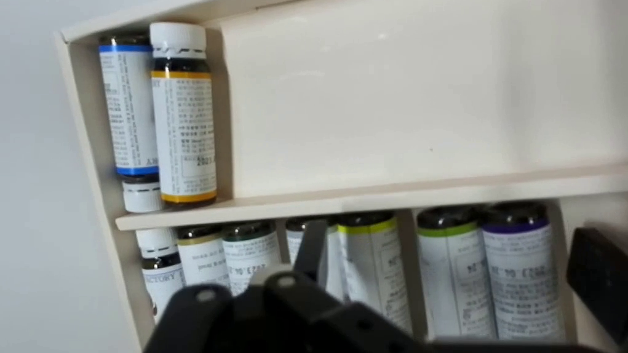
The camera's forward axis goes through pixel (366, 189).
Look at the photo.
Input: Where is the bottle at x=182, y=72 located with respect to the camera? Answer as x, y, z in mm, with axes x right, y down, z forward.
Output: -80, -51, 197
